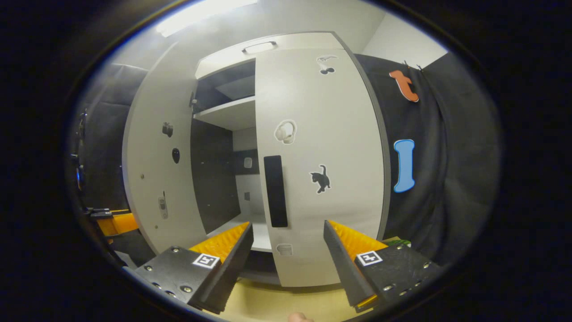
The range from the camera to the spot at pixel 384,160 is 24.7cm.
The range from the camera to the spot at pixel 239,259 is 9.2cm.
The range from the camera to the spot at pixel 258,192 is 66.2cm.
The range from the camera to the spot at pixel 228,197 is 59.6cm.
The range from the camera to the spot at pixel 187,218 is 33.2cm.
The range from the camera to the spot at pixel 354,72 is 25.4cm.
